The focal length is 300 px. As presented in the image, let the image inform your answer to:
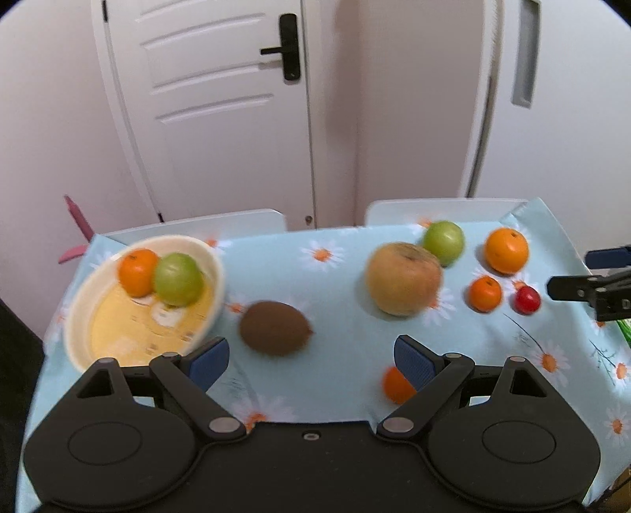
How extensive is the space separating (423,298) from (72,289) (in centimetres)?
38.5

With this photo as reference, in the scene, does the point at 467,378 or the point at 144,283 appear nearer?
the point at 467,378

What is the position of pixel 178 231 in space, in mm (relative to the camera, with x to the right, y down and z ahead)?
(-173, -56, 351)

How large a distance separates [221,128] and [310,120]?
357 millimetres

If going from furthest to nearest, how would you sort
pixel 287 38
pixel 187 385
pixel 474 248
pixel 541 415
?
pixel 287 38 > pixel 474 248 > pixel 187 385 > pixel 541 415

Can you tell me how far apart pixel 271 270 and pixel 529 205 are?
381mm

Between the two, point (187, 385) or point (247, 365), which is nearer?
point (187, 385)

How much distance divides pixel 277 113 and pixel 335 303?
3.228 feet

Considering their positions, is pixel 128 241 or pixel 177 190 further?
pixel 177 190

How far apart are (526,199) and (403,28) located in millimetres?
450

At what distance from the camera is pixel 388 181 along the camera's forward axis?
817 mm

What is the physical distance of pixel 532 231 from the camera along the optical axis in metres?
0.336

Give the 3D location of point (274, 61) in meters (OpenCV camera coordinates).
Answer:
(-0.135, -0.774, 0.863)

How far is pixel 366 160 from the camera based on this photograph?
1.031 metres

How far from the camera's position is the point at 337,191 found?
1.301 metres

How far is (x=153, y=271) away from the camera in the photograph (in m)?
0.289

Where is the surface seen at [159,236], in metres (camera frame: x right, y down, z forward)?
(-0.201, -0.049, 0.350)

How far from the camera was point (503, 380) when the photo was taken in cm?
7.2

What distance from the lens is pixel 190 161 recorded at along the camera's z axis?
1.114m

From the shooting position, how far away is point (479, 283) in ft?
0.873

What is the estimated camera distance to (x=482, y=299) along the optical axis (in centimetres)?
26.0

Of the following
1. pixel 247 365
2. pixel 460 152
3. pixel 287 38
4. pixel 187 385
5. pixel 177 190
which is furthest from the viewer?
pixel 177 190

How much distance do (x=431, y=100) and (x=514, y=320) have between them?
41.9 cm
